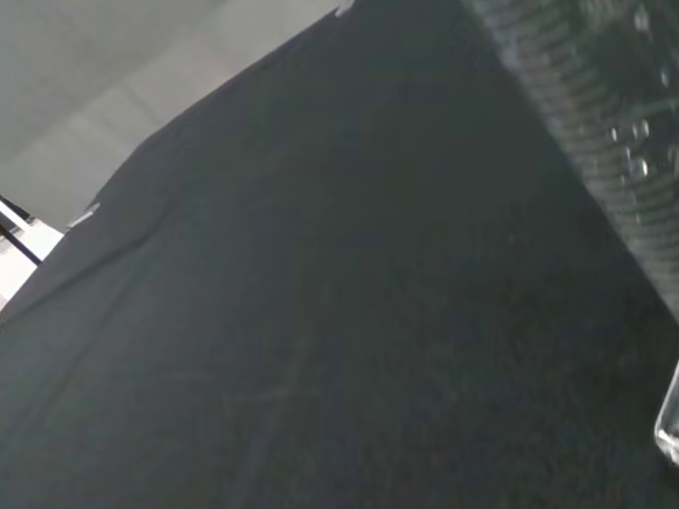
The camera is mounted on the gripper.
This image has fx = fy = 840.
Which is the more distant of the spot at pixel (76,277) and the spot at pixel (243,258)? The spot at pixel (76,277).
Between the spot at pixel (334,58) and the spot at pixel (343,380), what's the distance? Around 43.5 cm.
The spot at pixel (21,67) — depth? Around 205.7 cm.
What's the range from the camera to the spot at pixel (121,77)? Around 203.5 cm.
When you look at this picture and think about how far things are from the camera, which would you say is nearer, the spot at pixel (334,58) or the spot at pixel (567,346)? The spot at pixel (567,346).
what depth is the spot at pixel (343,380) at Around 31.0 cm.
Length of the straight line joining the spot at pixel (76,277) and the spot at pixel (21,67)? Around 153.1 cm.
